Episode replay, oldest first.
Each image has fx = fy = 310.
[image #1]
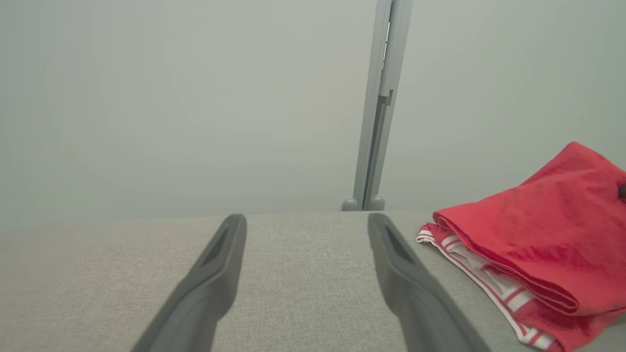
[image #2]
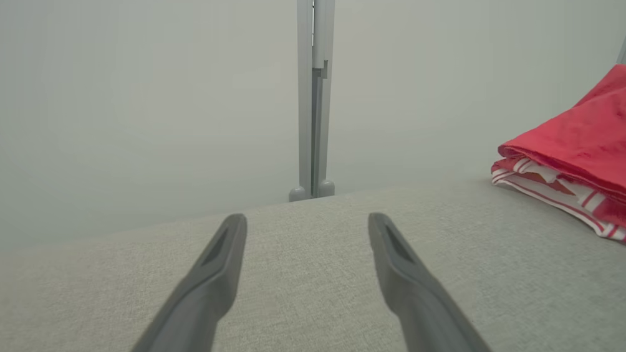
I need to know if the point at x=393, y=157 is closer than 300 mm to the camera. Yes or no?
No.

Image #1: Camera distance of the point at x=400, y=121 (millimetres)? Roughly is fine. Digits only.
695

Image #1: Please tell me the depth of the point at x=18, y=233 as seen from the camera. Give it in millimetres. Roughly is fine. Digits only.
366

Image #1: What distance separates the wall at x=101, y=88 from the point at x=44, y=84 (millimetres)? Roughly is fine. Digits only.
89

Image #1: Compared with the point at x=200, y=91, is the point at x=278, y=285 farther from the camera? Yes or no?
No.

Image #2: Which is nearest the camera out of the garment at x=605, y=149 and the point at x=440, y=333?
point at x=440, y=333

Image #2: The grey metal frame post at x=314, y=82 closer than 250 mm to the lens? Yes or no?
No.

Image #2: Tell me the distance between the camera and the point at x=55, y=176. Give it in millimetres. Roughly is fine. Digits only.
483

